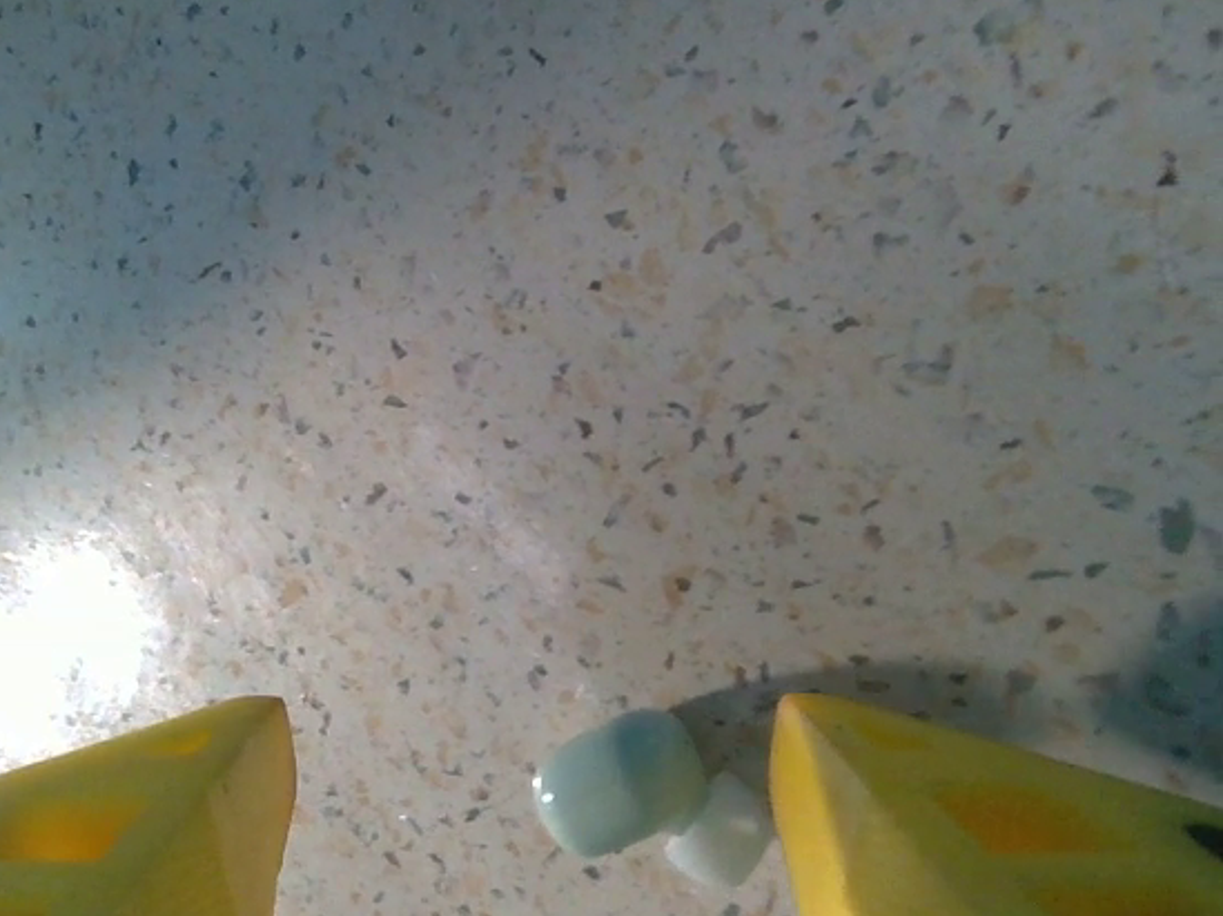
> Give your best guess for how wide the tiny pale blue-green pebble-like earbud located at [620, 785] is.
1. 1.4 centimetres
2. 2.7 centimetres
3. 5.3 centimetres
1. 1.4 centimetres
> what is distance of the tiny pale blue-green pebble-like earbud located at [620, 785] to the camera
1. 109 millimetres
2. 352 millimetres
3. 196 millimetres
1. 109 millimetres
